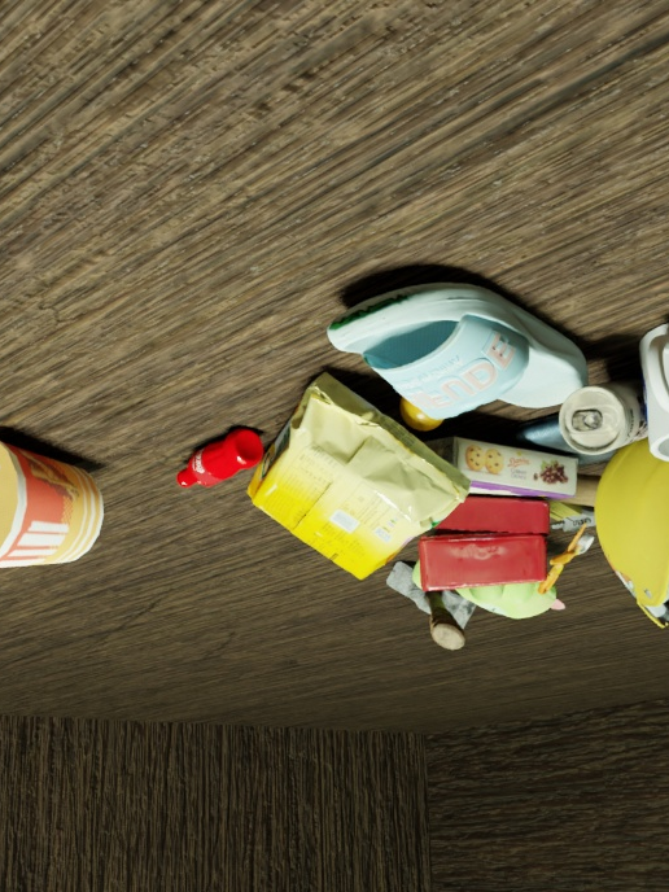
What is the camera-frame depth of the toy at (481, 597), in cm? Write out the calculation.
Edge pixels: (413, 582), (565, 605)
Actual size across the line of sight ≈ 19.0 cm
Size in pixels = √((565 − 413)² + (605 − 582)²) = 154 px
Focal length ≈ 1190 px
Depth = focal length × actual size ÷ size in pixels = 1190 × 19.0 ÷ 154 = 146.8 cm
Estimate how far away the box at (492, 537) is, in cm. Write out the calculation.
Edge pixels: (418, 544), (546, 544)
Actual size across the line of sight ≈ 12.7 cm
Size in pixels = 546 − 418 = 128 px
Depth = focal length × actual size ÷ size in pixels = 1190 × 12.7 ÷ 128 = 118.1 cm
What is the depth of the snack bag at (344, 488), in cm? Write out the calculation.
Edge pixels: (302, 396), (457, 507)
Actual size across the line of sight ≈ 17.0 cm
Size in pixels = √((457 − 302)² + (507 − 396)²) = 191 px
Depth = focal length × actual size ÷ size in pixels = 1190 × 17.0 ÷ 191 = 105.9 cm
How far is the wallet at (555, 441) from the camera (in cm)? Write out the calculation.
Edge pixels: (524, 423), (611, 457)
Actual size across the line of sight ≈ 8.8 cm
Size in pixels = √((611 − 524)² + (457 − 423)²) = 93 px
Depth = focal length × actual size ÷ size in pixels = 1190 × 8.8 ÷ 93 = 112.6 cm
